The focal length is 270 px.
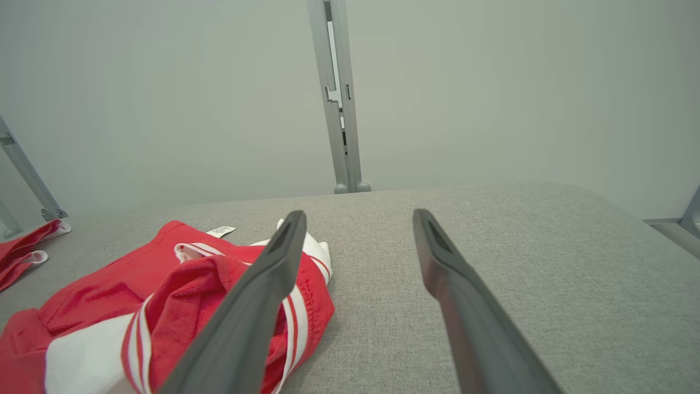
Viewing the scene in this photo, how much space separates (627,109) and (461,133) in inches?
14.53

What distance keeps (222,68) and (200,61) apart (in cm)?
5.1

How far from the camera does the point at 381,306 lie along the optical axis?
9.07 inches

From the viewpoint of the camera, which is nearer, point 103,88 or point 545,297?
point 545,297

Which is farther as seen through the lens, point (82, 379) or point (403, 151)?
point (403, 151)

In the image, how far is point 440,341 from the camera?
0.199m

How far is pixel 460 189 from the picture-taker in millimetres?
411

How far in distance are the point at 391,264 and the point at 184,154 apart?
666 millimetres

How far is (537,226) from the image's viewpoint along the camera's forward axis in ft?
1.004

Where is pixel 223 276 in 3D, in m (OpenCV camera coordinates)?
(-0.078, 0.051, 0.166)

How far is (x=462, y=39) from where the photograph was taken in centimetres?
55.0

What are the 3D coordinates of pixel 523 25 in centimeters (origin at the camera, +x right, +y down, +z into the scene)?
(35.2, -34.2, 52.8)

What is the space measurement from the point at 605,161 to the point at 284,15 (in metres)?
0.827

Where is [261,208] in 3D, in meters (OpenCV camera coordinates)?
(-0.135, 0.021, 0.415)

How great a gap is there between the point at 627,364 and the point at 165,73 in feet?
2.817

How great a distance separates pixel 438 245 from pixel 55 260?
508 millimetres

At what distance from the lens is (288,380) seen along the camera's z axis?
0.609ft

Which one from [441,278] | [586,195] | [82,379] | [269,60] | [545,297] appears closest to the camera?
[441,278]

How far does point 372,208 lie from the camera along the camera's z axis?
380mm

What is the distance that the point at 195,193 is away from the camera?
0.758 meters

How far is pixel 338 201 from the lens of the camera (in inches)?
16.48

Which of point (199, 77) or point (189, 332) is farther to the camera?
point (199, 77)

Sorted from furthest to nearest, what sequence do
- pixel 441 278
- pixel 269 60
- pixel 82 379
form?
pixel 269 60, pixel 82 379, pixel 441 278
